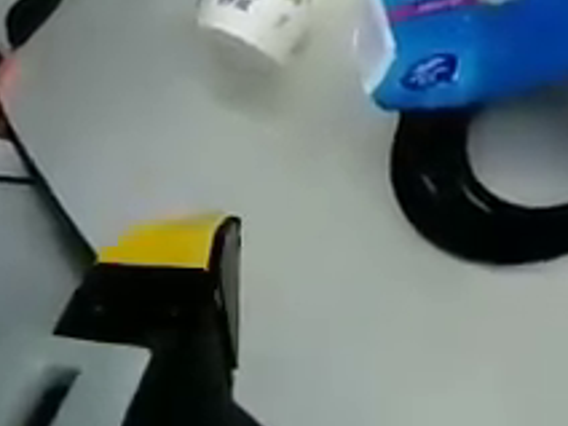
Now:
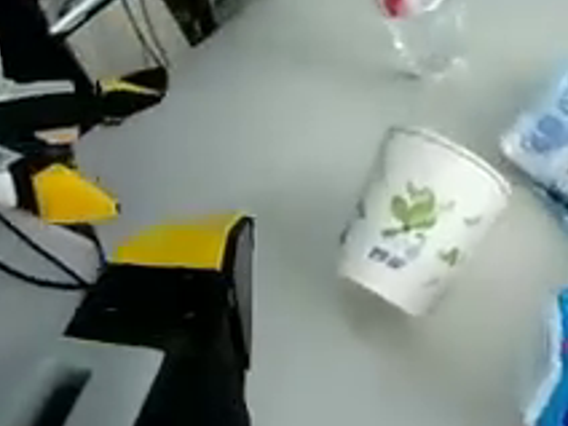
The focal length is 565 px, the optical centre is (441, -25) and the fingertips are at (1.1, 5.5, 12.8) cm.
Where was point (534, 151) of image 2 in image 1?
out of view
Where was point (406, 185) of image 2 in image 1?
out of view
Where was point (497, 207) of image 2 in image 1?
out of view
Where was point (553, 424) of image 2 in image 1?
[391, 86]
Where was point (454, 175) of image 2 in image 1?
out of view
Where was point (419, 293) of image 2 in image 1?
[272, 32]
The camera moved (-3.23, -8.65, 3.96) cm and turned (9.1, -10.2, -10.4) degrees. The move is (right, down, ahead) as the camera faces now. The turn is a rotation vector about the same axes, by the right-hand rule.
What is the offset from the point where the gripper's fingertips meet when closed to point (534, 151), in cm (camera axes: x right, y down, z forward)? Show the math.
Same point in image 1: out of view, so can't triangulate
Depth by eye ≈ 30.5 cm
Right of the camera ≈ 5.3 cm
Down from the camera ≈ 9.9 cm
From the fingertips = (right, down, depth) − fingertips = (5.3, 9.9, 30.5) − (1.1, 5.5, 12.8) = (4.2, 4.4, 17.7) cm
Is that point where the fingertips would close? no
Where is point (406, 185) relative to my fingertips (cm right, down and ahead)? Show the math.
Same point in image 1: out of view, so can't triangulate
Depth by eye ≈ 24.8 cm
Right of the camera ≈ -1.6 cm
Down from the camera ≈ 9.7 cm
From the fingertips = (right, down, depth) − fingertips = (-1.6, 9.7, 24.8) − (1.1, 5.5, 12.8) = (-2.7, 4.2, 12.0) cm
Is that point where the fingertips would close? no
